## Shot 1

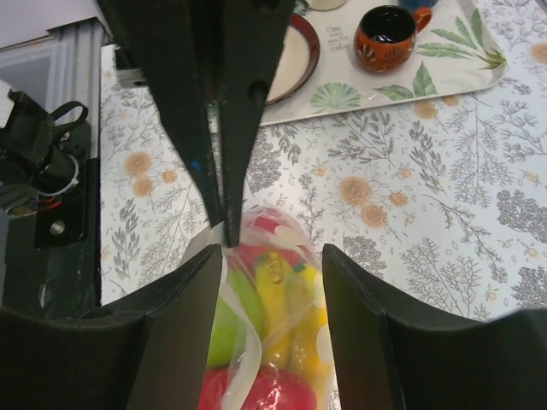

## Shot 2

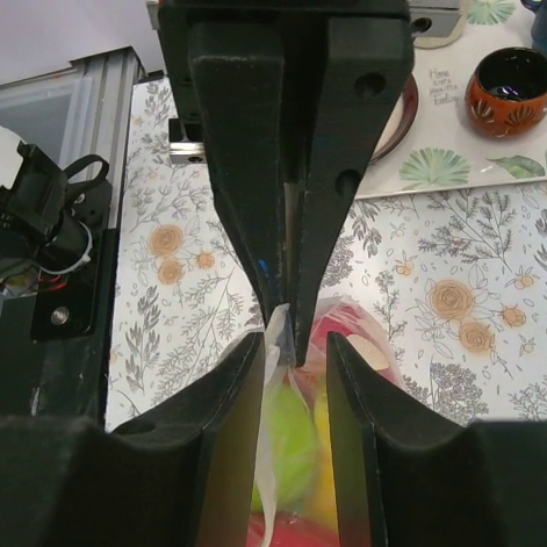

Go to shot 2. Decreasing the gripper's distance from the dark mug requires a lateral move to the right.
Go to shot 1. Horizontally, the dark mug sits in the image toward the right.
